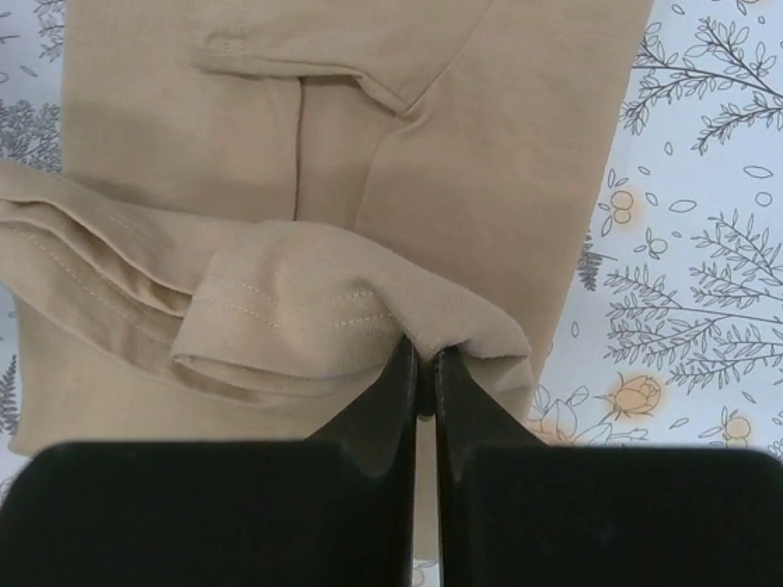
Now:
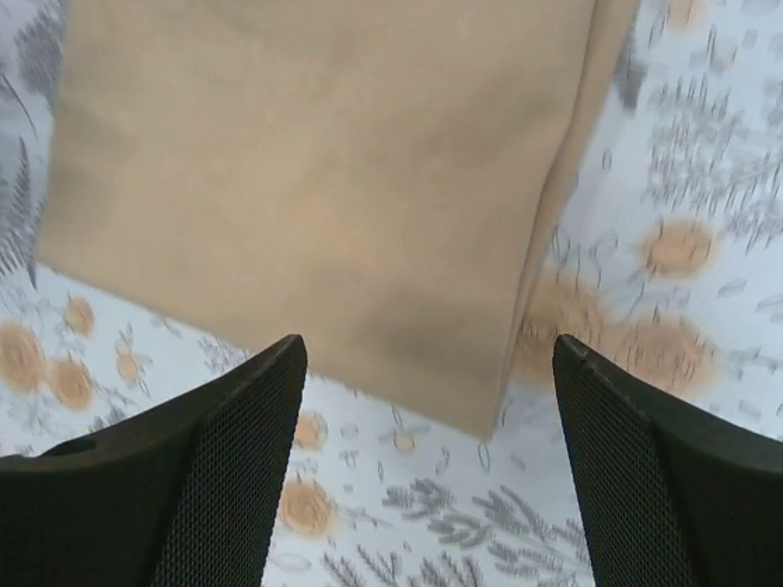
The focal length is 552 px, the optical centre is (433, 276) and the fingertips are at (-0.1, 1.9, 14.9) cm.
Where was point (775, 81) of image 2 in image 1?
[696, 270]
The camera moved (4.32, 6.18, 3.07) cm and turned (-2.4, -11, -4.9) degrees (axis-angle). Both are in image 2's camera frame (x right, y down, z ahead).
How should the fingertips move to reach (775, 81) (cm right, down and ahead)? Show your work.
Match in image 1: (696, 270)
Lens distortion: small
With the camera's turn undone = (696, 270) rotated by (2.4, 11, 4.9) degrees = (842, 275)
Disparity in y = 275 - 81 = 194 px
Pixels from centre = 275 - 276 = -1 px
Depth = (focal length · move down - pixels from centre · move ahead) / disparity = (552 · 6.18 - (-1) · 3.07) / 194 = (3411.36 - (-3.07)) / 194 = 3414.43 / 194 = 17.6 cm
Right of the camera ≈ 11.1 cm
Down from the camera ≈ -6.3 cm
Offset = (right, down, depth) - fingertips = (11.1, -6.3, 17.6) - (-0.1, 1.9, 14.9) = (11.2, -8.2, 2.7) cm
Between the fingers? no
